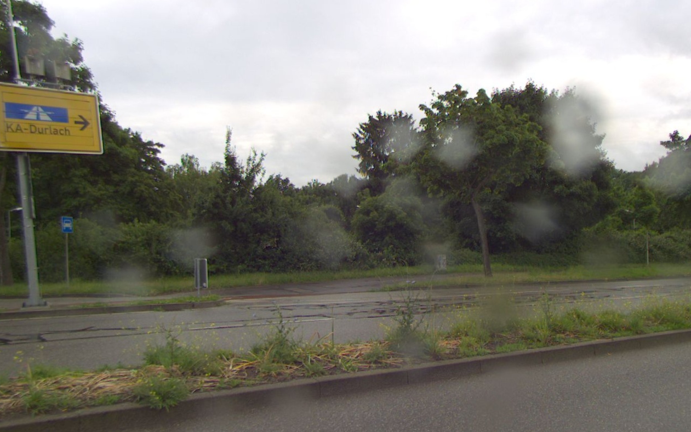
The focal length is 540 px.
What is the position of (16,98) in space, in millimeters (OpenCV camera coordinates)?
(-7228, -2476, 12123)

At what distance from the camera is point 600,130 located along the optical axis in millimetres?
37996

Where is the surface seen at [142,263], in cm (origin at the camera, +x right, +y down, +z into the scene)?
(-991, 226, 2661)

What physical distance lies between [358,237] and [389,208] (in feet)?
8.28

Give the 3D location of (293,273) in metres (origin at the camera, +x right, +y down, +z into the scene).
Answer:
(-2.53, 2.73, 26.76)

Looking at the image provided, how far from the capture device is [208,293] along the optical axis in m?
14.2

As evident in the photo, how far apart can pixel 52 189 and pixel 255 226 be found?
65.1 ft

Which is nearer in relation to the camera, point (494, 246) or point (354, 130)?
point (494, 246)

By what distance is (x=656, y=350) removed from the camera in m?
7.02

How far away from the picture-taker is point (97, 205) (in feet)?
116

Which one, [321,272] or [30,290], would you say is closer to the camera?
[30,290]

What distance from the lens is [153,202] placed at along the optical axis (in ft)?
126

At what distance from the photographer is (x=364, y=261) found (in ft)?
98.7

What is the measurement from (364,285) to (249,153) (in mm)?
10233

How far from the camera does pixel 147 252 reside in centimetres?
2586

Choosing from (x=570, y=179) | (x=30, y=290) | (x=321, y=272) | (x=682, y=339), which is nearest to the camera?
(x=682, y=339)

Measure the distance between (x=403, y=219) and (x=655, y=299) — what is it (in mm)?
23882

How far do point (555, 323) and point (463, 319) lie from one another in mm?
1394

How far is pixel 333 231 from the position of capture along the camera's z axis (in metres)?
29.8

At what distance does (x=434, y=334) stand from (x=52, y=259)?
24.5 m

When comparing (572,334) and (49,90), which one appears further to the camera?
(49,90)

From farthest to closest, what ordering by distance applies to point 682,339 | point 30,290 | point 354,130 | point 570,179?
point 354,130 → point 570,179 → point 30,290 → point 682,339

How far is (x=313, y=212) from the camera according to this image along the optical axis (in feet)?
90.8
